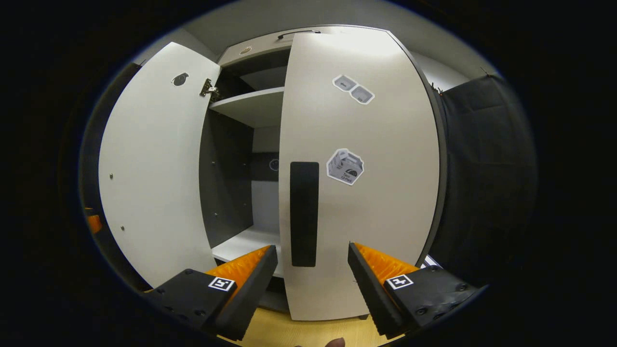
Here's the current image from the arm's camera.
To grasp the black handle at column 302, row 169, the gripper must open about 3.0 cm.
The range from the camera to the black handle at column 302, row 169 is 15.9 cm.
